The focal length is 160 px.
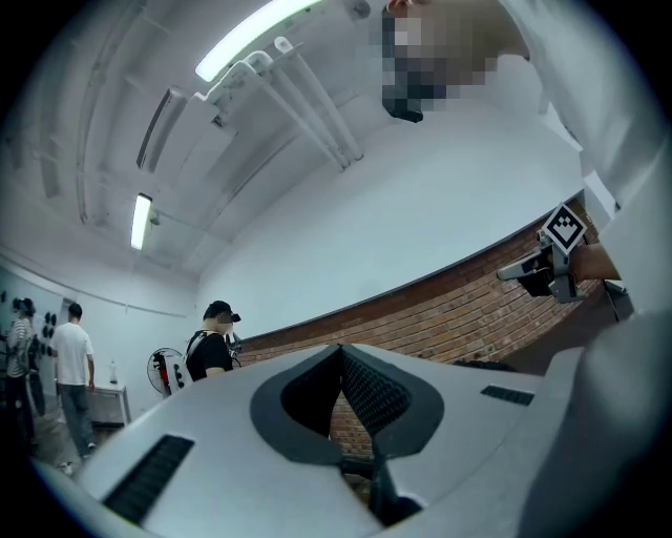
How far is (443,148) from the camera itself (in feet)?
3.462

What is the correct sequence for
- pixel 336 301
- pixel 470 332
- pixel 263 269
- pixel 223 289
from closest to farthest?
pixel 470 332
pixel 336 301
pixel 263 269
pixel 223 289

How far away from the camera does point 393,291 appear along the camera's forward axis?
1000mm

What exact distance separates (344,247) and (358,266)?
0.210 m

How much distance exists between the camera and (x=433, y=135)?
3.743 feet

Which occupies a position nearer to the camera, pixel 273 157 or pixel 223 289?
pixel 273 157

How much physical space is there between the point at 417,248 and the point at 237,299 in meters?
2.101

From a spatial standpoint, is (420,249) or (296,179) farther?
(296,179)

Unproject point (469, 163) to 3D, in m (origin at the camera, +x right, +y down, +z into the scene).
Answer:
(1.068, -0.847, 0.913)

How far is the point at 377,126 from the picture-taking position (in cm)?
147.8

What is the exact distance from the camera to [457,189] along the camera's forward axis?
0.930 meters

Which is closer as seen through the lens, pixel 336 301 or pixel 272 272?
pixel 336 301

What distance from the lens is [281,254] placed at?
5.362ft

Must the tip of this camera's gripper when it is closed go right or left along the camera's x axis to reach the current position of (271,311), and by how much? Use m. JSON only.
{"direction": "left", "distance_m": 0.662}

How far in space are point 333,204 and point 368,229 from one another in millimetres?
500

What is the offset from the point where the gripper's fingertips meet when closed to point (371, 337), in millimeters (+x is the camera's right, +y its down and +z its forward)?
(234, 447, 961)

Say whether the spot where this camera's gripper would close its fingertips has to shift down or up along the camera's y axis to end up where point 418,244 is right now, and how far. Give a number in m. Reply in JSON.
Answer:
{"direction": "up", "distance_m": 0.213}

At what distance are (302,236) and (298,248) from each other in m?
0.126

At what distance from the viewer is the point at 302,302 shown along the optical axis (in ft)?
4.313

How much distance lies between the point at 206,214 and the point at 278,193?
4.020 feet

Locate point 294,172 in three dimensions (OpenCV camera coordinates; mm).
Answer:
(-540, -1204, 1788)

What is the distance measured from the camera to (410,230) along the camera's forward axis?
103.6 cm

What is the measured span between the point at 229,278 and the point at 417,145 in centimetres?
290.4

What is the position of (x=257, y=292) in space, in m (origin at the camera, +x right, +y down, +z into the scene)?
(-0.900, 0.277, 1.672)

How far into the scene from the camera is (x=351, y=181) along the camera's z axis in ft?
4.761

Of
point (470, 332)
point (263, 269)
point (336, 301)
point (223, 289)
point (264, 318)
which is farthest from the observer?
point (223, 289)

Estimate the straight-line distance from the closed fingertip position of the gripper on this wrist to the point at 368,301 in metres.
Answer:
0.991
